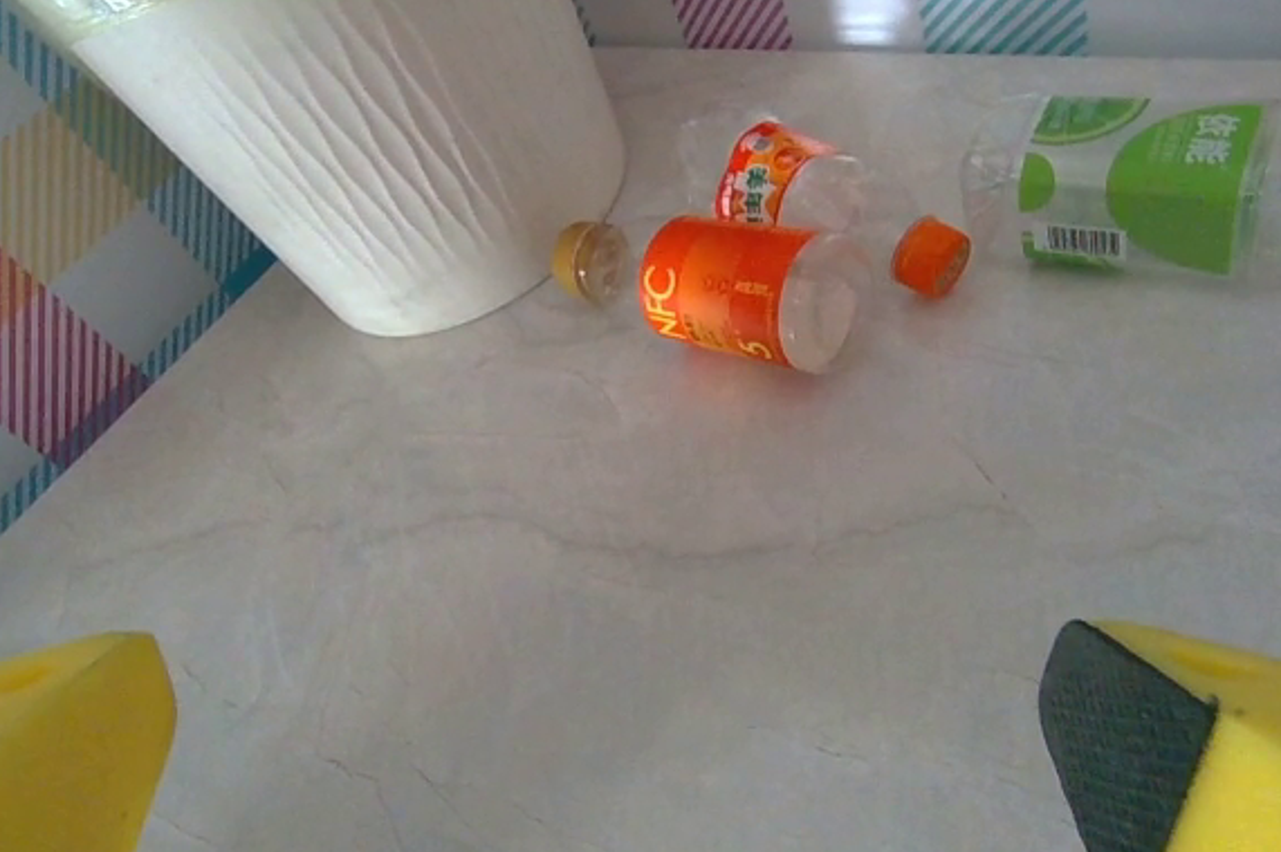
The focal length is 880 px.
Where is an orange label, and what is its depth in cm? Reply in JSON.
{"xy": [710, 276], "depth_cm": 36.8}
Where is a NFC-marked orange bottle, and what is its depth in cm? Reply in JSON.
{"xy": [775, 294], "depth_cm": 34.5}
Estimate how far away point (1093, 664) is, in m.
0.083
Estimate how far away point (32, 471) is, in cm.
62.4
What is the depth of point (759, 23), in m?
0.574
